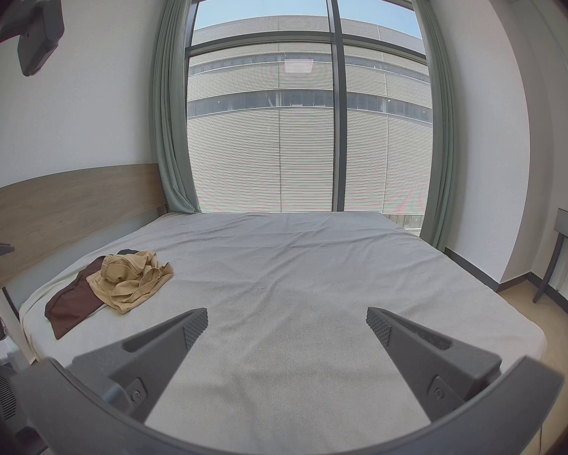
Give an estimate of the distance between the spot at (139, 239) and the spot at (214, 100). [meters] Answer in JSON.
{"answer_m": 1.305}

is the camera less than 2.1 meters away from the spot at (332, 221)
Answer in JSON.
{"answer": true}

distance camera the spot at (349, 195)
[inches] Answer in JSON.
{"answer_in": 56.7}

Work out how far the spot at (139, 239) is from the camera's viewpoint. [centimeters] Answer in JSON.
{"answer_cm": 87.3}

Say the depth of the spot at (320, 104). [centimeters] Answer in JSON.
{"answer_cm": 130.5}

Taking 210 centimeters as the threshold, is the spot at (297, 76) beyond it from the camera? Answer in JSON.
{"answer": false}

